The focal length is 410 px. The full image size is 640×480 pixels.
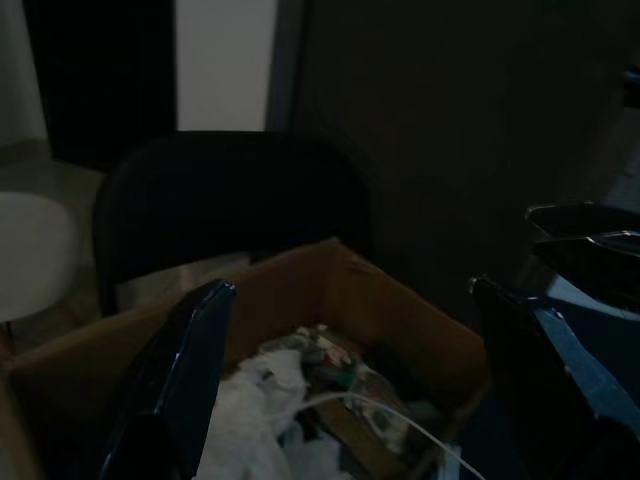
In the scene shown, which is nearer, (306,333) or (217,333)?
(217,333)

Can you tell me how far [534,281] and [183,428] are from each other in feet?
2.57

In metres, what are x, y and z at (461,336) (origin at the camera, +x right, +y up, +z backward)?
(0.187, -0.140, -0.559)

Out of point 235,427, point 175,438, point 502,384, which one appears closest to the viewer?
point 175,438

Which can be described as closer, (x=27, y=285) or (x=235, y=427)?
(x=235, y=427)

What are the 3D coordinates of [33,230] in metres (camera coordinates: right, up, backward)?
(-0.632, 0.007, -0.875)

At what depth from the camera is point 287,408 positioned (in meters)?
0.40

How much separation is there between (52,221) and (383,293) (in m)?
0.76

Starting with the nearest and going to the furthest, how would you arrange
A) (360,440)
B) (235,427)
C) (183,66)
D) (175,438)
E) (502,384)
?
(175,438)
(502,384)
(235,427)
(360,440)
(183,66)

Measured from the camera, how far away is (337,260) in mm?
684

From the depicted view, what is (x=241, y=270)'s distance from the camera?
582mm

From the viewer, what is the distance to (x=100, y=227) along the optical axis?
524mm

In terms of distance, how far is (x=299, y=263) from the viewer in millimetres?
640

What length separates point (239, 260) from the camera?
62.5 centimetres

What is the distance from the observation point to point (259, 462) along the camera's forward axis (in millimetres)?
345

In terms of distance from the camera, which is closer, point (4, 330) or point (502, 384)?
point (502, 384)

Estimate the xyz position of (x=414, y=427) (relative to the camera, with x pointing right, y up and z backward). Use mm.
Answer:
(99, -216, -453)

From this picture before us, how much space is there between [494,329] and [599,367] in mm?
26

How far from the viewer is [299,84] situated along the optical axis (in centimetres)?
74.1

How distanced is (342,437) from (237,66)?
21.86 inches

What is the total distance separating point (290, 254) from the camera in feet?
2.06

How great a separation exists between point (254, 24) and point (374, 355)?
53.3 cm

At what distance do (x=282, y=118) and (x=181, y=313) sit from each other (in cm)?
68.4
